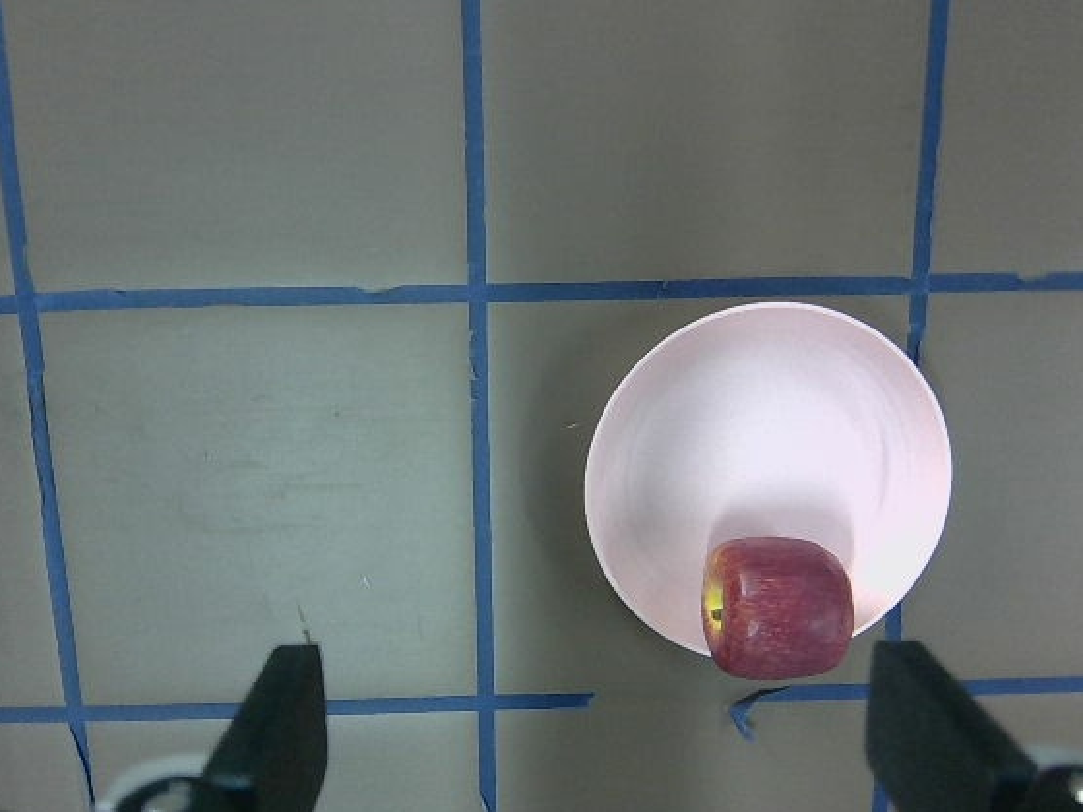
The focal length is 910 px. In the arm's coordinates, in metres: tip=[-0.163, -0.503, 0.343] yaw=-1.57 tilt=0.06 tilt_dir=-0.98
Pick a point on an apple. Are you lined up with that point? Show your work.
Apple: pixel (777, 595)
Where the gripper would land: (535, 410)
Gap right in the image ≈ 0.114 m
Gap up in the image ≈ -0.083 m
Image right, in the arm's axes = (cos(yaw), sin(yaw)) = (cos(-1.57), sin(-1.57)) = (0.001, -1.000)
Image up, in the arm's axes = (-sin(yaw), cos(yaw)) = (1.000, 0.001)
Move = gap right × image right + gap up × image up = 0.114 × (0.001, -1.000) + (-0.083) × (1.000, 0.001) = (-0.083, -0.114) m
Target = tip + move = (-0.163, -0.503) + (-0.083, -0.114) = (-0.246, -0.617) m
Distance to move = √((-0.083)² + (-0.114)²) = 0.141 m
Lined up (within 0.02 m)? 0.141 ≥ 0.02, so no
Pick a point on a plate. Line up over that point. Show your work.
Plate: pixel (777, 419)
Where the gripper would land: (535, 410)
Gap right in the image ≈ 0.131 m
Gap up in the image ≈ -0.007 m
Image right, in the arm's axes = (cos(yaw), sin(yaw)) = (cos(-1.57), sin(-1.57)) = (0.001, -1.000)
Image up, in the arm's axes = (-sin(yaw), cos(yaw)) = (1.000, 0.001)
Move = gap right × image right + gap up × image up = 0.131 × (0.001, -1.000) + (-0.007) × (1.000, 0.001) = (-0.007, -0.131) m
Target = tip + move = (-0.163, -0.503) + (-0.007, -0.131) = (-0.170, -0.634) m
Distance to move = √((-0.007)² + (-0.131)²) = 0.131 m
Lined up to begin with (within 0.02 m)? 0.131 ≥ 0.02, so no
